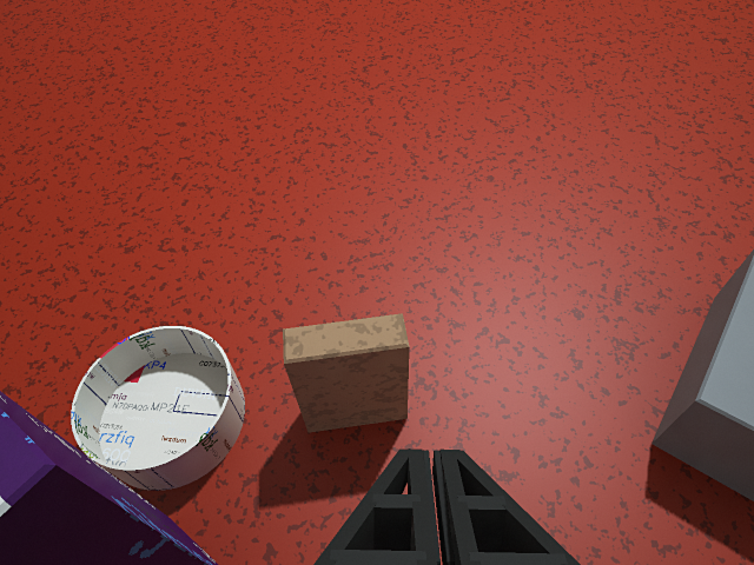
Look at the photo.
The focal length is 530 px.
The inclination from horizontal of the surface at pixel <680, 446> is 90 deg.
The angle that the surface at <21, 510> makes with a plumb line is 0 deg.
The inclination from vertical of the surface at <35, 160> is 90 deg.
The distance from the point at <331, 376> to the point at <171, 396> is 73 millimetres.
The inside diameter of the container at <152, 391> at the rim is 50 millimetres.
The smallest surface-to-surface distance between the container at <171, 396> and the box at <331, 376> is 22 millimetres.
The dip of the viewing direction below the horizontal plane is 52 deg.
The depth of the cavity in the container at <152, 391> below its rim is 17 millimetres.
